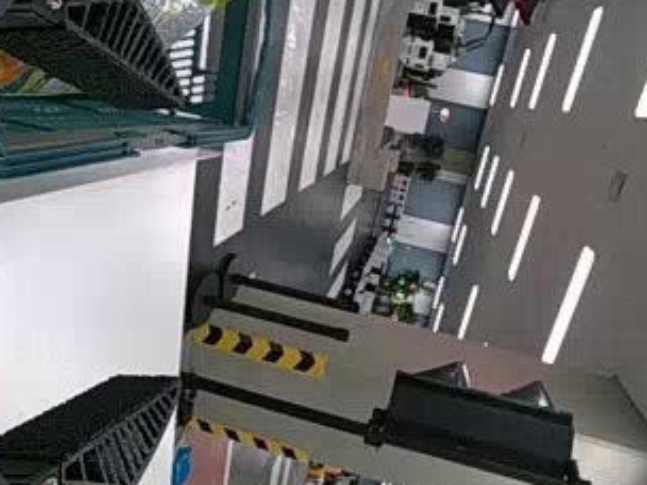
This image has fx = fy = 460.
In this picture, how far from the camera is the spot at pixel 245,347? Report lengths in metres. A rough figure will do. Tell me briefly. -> Roughly 2.7 m from the viewpoint.
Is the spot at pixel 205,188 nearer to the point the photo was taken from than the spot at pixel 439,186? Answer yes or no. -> yes
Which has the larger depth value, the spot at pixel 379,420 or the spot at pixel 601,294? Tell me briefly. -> I'd go with the spot at pixel 601,294.
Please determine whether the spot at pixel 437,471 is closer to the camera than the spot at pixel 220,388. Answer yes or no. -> no
